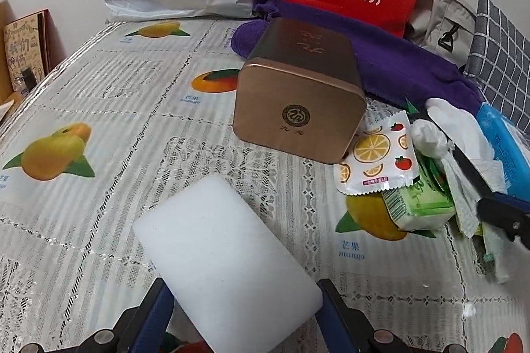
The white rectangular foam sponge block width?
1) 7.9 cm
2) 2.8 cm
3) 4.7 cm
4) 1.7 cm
3)
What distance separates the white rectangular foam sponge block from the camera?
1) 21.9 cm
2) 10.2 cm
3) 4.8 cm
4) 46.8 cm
2)
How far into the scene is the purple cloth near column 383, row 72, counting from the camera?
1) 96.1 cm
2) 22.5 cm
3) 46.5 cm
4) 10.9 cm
2)
